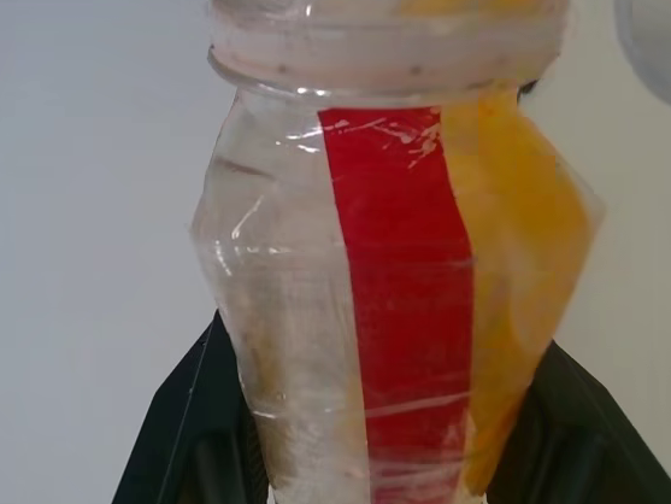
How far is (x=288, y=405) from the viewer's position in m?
0.065

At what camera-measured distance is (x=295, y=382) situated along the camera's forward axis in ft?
0.210

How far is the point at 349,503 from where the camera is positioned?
7.0 centimetres

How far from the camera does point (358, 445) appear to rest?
66 millimetres

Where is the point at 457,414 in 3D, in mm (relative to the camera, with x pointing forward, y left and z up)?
(64, -16, -22)

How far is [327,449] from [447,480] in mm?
18

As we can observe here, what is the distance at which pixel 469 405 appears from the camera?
0.210ft

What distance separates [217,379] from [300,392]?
0.011m

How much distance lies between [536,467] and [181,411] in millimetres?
47

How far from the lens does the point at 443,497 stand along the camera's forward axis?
70 mm

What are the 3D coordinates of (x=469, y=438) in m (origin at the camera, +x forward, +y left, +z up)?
(0.066, -0.018, -0.026)

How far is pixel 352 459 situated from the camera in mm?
67

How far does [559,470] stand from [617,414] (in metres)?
0.012

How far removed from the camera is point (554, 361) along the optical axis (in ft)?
0.223

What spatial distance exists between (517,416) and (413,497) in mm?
19

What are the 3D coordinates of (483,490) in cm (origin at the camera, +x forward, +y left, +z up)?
(7.2, -2.2, -3.6)

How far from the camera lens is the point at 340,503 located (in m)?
0.070

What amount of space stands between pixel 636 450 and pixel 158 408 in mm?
64
